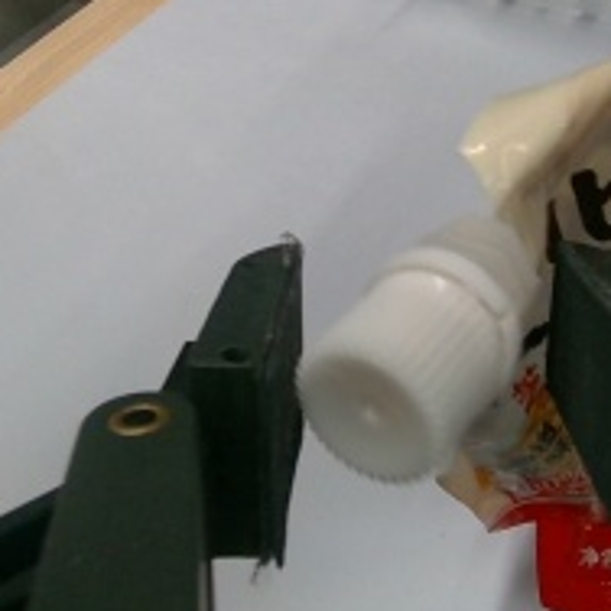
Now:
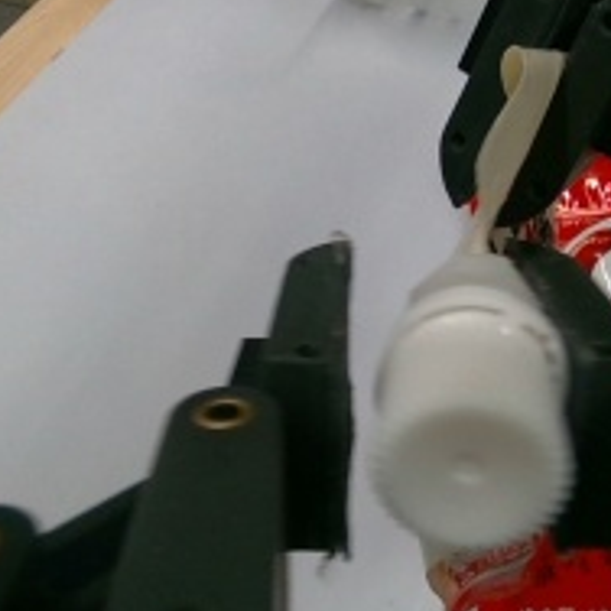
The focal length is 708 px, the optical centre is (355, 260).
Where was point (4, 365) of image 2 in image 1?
[74, 279]
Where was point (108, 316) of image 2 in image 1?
[179, 244]
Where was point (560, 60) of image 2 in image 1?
moved
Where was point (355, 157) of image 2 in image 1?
[435, 122]
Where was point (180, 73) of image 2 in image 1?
[268, 36]
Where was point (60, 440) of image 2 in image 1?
[121, 351]
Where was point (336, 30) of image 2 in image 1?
[424, 10]
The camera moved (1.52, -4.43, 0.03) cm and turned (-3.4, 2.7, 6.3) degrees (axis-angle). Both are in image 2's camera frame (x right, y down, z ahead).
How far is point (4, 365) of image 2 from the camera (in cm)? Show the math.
Match in image 1: (74, 279)
Lens distortion: small
Corrected for the turn = (74, 279) rotated by (3.4, -2.7, -6.3) degrees = (37, 270)
Shift in y = 270 - 365 = -95 px
Pixels from centre = 270 - 260 = 10 px
Depth = (focal length · move down - pixels from centre · move ahead) / shift = (708 · (-4.43) - 10 · 0.03) / (-95) = (-3136.44 - 0.3) / (-95) = -3136.74 / (-95) = 33.0 cm
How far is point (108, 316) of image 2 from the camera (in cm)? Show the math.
Match in image 1: (179, 244)
Lens distortion: small
Corrected for the turn = (179, 244) rotated by (3.4, -2.7, -6.3) degrees = (140, 223)
Shift in y = 223 - 316 = -93 px
Pixels from centre = 223 - 260 = -37 px
Depth = (focal length · move down - pixels from centre · move ahead) / shift = (708 · (-4.43) - (-37) · 0.03) / (-93) = (-3136.44 - (-1.11)) / (-93) = -3135.33 / (-93) = 33.7 cm
